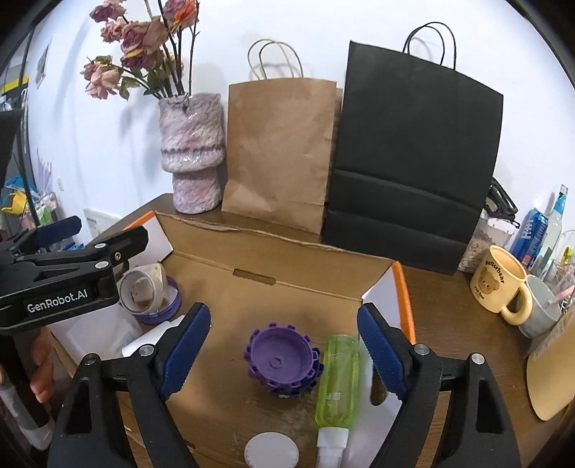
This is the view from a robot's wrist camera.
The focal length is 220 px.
Operator: At what distance from the camera does point x=97, y=227 appear? [cm] Round it. Leave out the unit.
Robot: 79
Operator: Calculate the distance from point x=109, y=183 to the darker blue gear cap located at x=300, y=387. [cm] Round it. Leave out the unit.
Robot: 89
Operator: how far the green bottle located at x=337, y=385 from point x=190, y=211
[cm] Round it. Leave out the unit.
Robot: 40
Operator: What is the distance between the camera and the purple gear cap located at x=278, y=360? [cm] Round it. Leave out the unit.
Robot: 16
Operator: In the actual world, point x=97, y=227 is how far from the purple gear cap located at x=278, y=360? [cm] Round it. Leave out the unit.
Robot: 112
Operator: Please estimate how far point x=350, y=362 lies from point x=360, y=80. [cm] Round it. Leave out the unit.
Robot: 32
Operator: Along the viewing direction, how far away is the darker blue gear cap located at x=300, y=387? [cm] Round it. Leave out the unit.
Robot: 14
